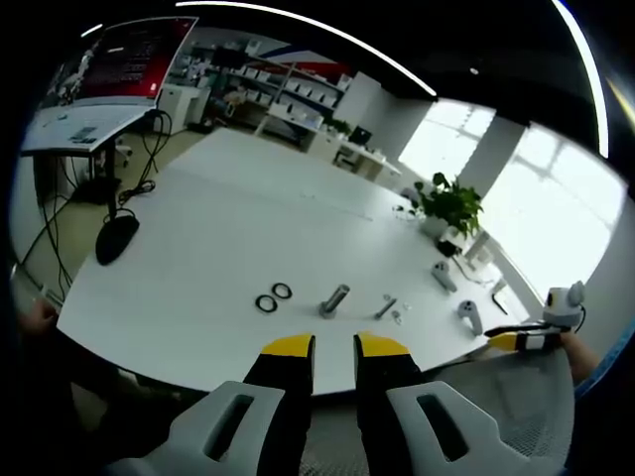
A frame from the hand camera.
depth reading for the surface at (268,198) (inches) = 22.5
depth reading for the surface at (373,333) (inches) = 14.3
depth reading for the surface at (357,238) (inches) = 24.8
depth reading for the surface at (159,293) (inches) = 8.8
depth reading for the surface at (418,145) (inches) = 150.9
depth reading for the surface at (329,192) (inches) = 32.5
